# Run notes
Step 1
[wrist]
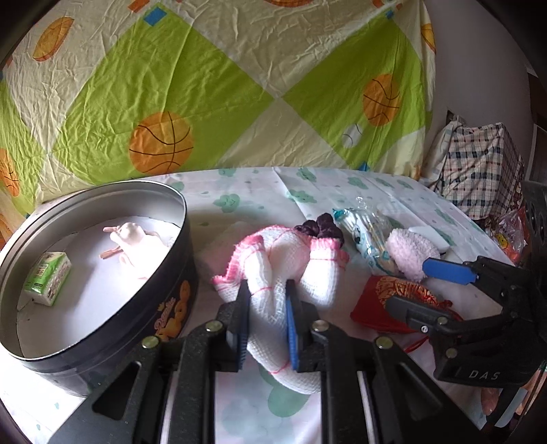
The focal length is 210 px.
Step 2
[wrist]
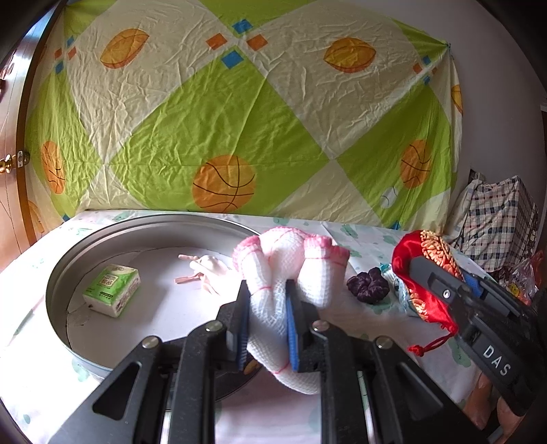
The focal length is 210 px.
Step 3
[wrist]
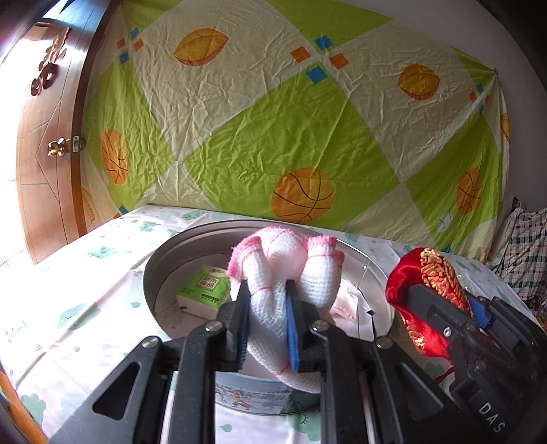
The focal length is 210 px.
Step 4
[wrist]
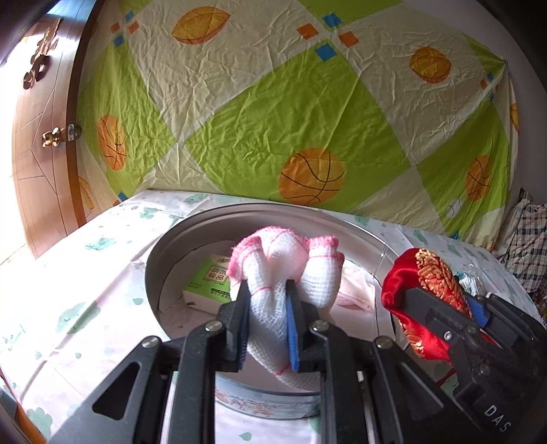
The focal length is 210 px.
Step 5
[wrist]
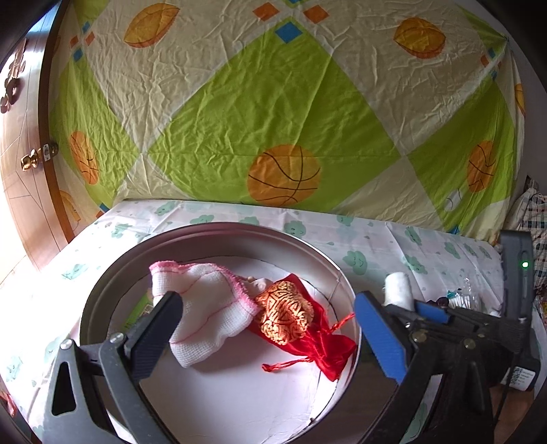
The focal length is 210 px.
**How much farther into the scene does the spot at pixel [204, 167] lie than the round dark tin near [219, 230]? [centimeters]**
about 12.3 cm

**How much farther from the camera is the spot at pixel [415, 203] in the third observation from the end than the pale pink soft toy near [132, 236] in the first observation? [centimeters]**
27.0 cm

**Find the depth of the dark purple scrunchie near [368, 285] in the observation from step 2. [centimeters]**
about 26.2 cm

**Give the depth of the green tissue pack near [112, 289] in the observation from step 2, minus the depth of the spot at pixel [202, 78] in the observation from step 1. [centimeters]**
-12.5 cm

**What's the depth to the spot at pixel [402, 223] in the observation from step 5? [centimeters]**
about 45.1 cm

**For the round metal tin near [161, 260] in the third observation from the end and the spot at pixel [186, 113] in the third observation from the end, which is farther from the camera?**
the spot at pixel [186, 113] in the third observation from the end

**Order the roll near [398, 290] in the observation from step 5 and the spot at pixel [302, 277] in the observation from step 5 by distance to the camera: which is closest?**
the roll near [398, 290] in the observation from step 5

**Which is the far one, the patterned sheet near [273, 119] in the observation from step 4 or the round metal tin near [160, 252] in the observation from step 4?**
the patterned sheet

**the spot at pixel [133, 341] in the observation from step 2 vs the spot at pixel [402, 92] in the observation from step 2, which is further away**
the spot at pixel [402, 92] in the observation from step 2

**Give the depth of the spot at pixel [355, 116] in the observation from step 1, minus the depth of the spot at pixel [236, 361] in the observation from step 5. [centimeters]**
25.9 cm

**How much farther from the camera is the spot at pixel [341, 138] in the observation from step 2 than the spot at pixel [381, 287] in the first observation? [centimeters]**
27.4 cm

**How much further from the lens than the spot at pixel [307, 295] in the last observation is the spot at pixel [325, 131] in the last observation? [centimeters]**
about 13.4 cm

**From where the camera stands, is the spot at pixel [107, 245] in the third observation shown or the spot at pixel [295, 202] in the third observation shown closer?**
the spot at pixel [107, 245] in the third observation shown

